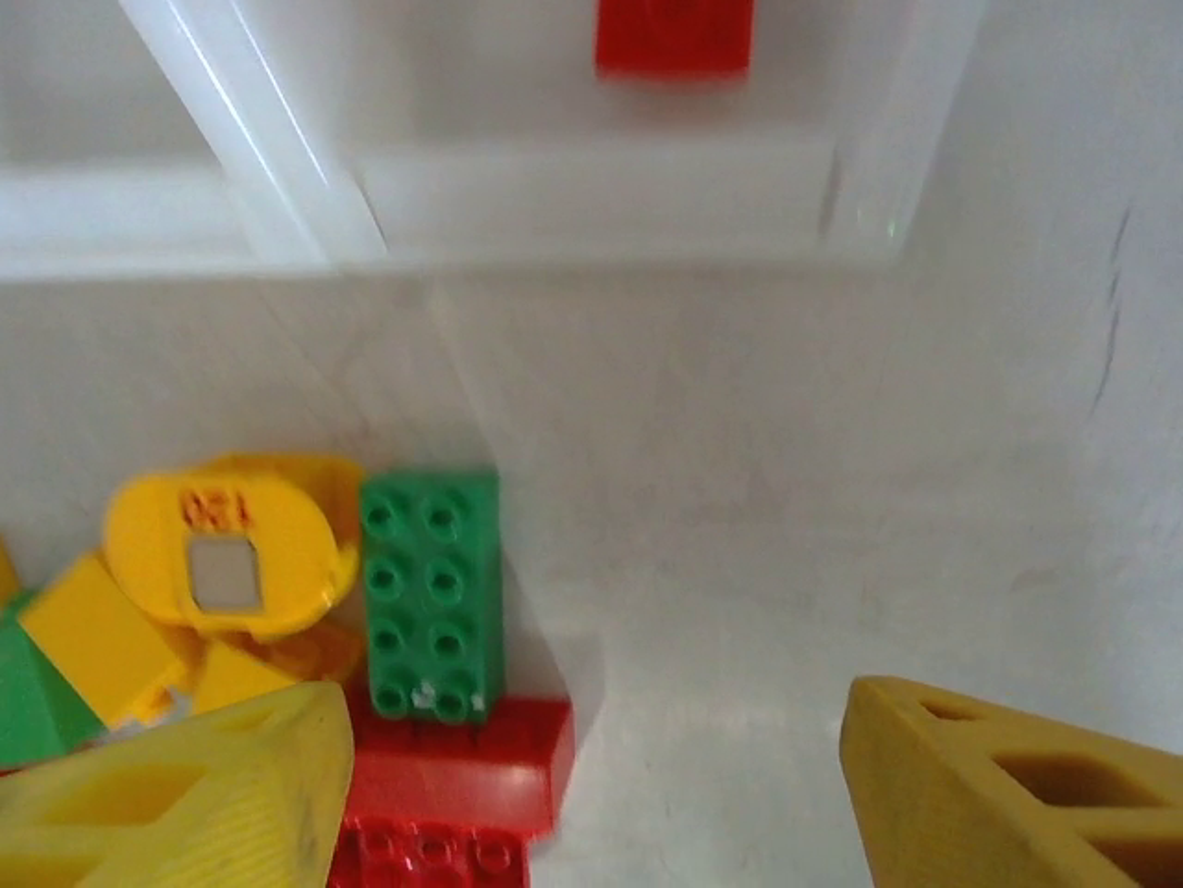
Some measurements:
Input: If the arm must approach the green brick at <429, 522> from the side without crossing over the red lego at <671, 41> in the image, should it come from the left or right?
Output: left
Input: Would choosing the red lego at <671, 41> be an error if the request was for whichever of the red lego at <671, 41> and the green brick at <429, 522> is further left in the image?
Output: yes
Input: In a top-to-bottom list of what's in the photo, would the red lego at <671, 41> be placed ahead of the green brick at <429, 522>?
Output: yes
